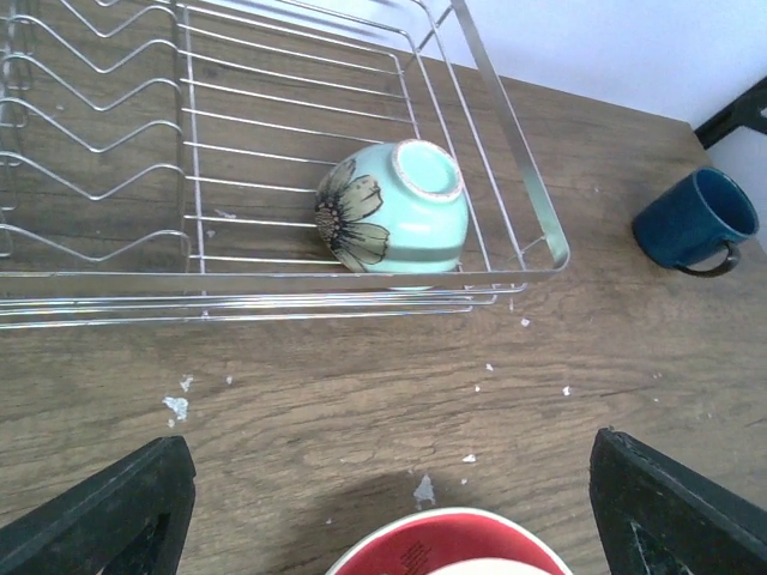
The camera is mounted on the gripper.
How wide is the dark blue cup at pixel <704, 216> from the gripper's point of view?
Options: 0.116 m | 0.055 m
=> 0.116 m
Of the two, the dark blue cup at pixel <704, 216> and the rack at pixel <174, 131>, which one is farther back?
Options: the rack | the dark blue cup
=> the dark blue cup
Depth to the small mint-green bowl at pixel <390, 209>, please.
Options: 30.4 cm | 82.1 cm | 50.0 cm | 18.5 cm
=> 30.4 cm
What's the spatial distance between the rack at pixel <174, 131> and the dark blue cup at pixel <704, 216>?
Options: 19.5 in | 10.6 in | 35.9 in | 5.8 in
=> 19.5 in
